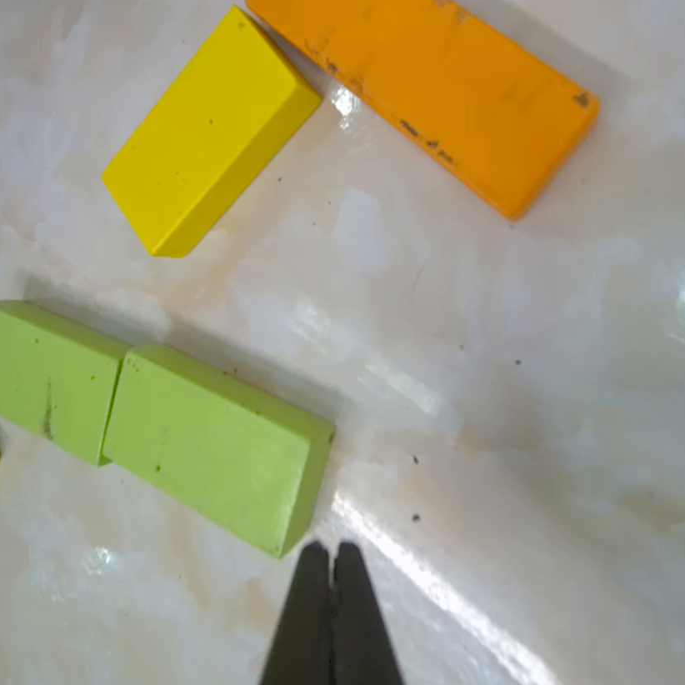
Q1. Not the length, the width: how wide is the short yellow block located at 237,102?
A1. Around 1.3 in, I'd say.

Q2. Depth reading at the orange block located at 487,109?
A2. The orange block located at 487,109 sits about 4.7 in away.

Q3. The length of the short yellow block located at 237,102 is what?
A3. About 2.4 in, I think.

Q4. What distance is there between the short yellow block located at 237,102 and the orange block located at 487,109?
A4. approx 2.5 in

